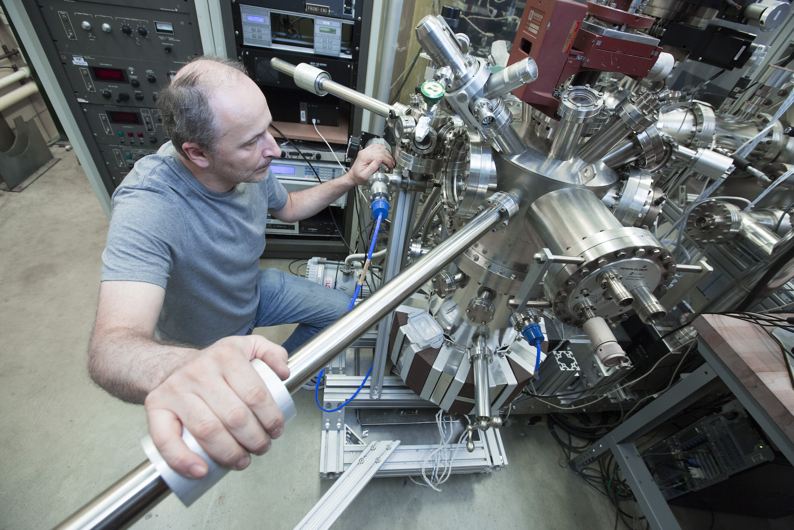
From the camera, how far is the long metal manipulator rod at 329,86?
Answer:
around 1.23 m
